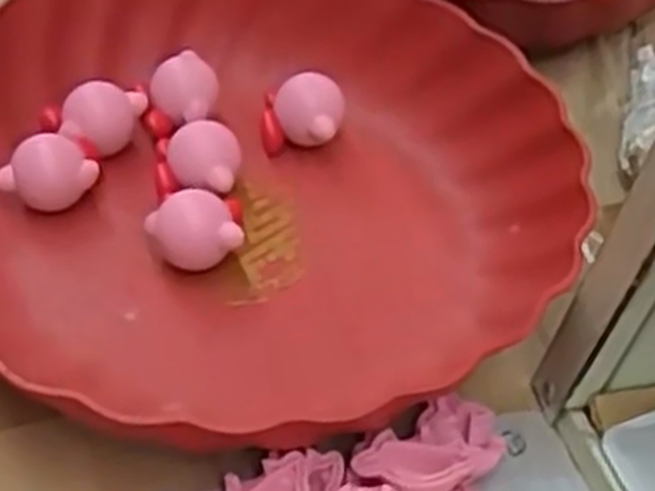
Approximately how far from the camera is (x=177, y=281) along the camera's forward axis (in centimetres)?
38.8

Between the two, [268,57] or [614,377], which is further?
[268,57]

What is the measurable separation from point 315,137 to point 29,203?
119 mm

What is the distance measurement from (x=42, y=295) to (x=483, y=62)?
0.204 m

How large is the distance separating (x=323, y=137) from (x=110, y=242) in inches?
3.94

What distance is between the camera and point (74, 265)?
39.2 cm

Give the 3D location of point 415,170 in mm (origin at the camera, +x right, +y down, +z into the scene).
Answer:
(36, -30, 445)

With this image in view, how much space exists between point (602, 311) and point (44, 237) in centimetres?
21.0

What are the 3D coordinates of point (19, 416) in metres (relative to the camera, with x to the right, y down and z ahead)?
(-0.105, 0.058, 0.344)

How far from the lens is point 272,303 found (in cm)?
38.8

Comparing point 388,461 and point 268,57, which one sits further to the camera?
point 268,57

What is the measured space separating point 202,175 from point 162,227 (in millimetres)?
30

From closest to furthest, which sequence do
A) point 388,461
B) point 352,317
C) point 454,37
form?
point 388,461 → point 352,317 → point 454,37

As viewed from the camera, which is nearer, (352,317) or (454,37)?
(352,317)

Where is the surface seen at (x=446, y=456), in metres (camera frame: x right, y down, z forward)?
(0.036, 0.065, 0.321)

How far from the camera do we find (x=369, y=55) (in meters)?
0.470

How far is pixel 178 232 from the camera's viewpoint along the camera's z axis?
1.250ft

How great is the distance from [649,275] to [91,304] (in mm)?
192

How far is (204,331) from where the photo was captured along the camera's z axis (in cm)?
37.6

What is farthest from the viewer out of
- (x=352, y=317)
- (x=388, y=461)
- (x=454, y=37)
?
(x=454, y=37)

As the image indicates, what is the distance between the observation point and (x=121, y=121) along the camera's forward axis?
0.435 meters

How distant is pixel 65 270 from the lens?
0.391 metres

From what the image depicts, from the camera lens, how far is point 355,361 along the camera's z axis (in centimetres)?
37.2
